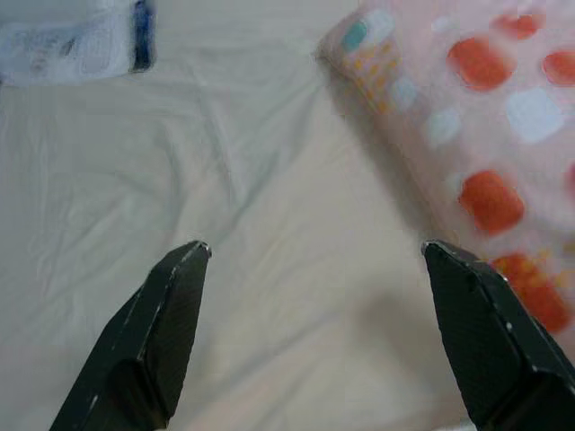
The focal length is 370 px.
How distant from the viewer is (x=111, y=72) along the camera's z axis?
0.67 meters

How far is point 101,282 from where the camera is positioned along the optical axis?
1.502 ft

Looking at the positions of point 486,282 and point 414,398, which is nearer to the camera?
point 486,282

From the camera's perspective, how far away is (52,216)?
51.8cm

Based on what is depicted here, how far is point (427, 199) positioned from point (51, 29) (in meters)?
0.80

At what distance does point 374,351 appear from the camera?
376 mm

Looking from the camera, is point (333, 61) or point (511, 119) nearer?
point (511, 119)

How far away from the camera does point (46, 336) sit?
0.43m

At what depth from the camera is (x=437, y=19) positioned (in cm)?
41.0

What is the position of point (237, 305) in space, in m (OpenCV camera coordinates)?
(-0.062, 0.104, 0.418)

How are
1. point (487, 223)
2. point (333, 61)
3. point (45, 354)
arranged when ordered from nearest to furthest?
point (487, 223)
point (45, 354)
point (333, 61)

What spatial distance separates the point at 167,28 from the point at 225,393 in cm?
66.9

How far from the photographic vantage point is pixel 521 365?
66 mm

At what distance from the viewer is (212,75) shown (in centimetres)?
63.0

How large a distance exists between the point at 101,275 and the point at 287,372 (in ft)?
0.87

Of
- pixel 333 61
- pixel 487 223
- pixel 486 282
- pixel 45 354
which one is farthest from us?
pixel 333 61

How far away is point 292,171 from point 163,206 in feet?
0.60

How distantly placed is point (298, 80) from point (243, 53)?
0.440 feet

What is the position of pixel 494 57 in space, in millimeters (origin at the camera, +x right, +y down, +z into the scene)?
(199, -156, 363)

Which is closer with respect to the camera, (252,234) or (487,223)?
(487,223)

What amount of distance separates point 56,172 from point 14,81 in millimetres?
262

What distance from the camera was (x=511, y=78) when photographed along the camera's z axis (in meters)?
0.35

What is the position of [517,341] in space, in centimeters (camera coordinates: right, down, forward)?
(4.2, 2.4, 6.8)
